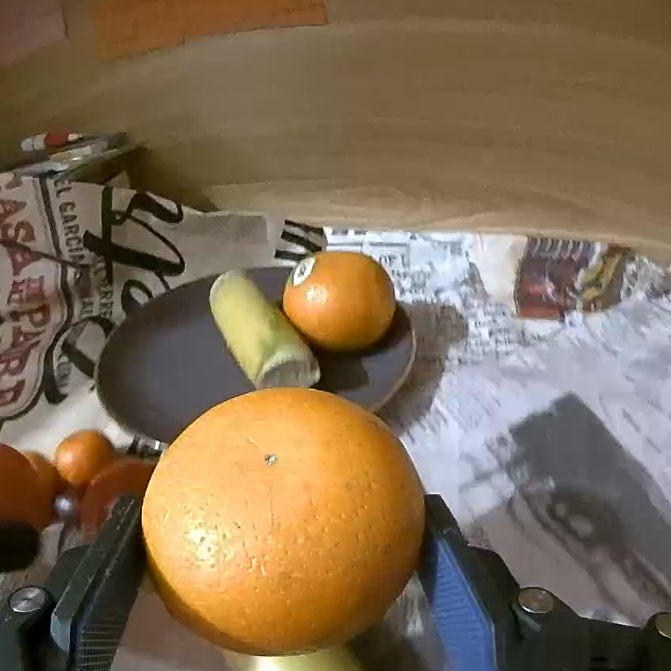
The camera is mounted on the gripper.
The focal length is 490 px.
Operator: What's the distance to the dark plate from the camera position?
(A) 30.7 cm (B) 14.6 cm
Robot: A
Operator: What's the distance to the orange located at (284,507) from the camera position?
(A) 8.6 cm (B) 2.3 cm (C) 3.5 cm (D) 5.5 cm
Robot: A
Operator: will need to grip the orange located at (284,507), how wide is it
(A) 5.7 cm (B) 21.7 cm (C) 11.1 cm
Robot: A
